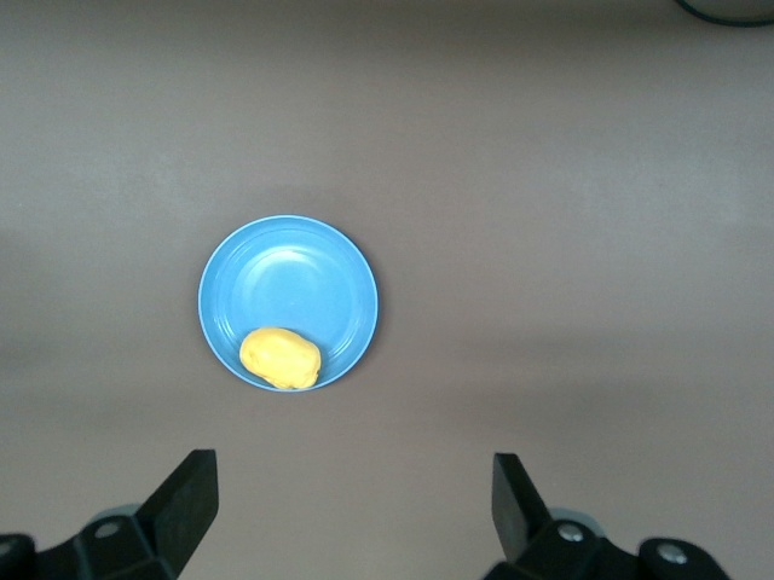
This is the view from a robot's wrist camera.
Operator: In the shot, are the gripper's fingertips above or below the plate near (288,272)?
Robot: The gripper's fingertips appear below the plate near (288,272) in the shot.
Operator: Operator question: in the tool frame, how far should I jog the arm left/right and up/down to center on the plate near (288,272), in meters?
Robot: It's 0.102 m left and 0.038 m up.
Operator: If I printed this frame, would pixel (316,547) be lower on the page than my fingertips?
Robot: Yes.
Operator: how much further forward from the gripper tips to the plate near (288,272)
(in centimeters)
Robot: 38.4 cm forward.
